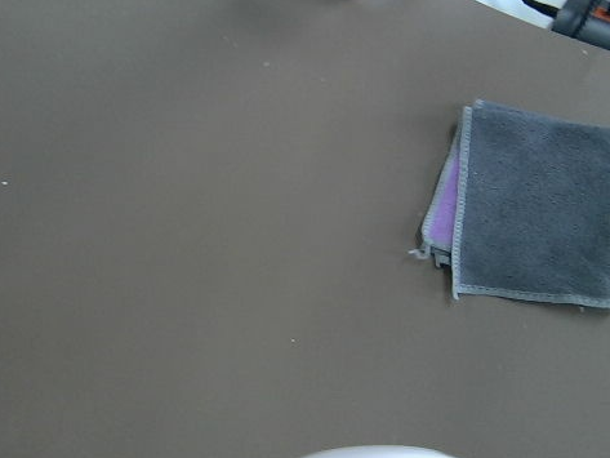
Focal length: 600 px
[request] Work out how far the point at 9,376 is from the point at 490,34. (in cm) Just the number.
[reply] 44
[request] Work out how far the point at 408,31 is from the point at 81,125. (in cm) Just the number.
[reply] 28
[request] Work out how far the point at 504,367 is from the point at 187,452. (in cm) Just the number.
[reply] 22
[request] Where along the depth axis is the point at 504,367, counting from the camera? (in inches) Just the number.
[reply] 15
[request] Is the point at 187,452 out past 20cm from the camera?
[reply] Yes
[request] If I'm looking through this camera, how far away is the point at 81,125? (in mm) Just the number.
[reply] 502
